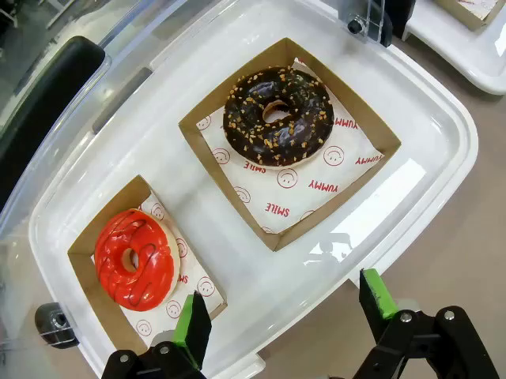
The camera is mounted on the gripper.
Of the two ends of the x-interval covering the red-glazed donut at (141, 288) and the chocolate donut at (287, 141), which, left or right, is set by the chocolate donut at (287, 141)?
Right

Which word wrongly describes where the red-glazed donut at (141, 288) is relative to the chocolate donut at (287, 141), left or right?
Right

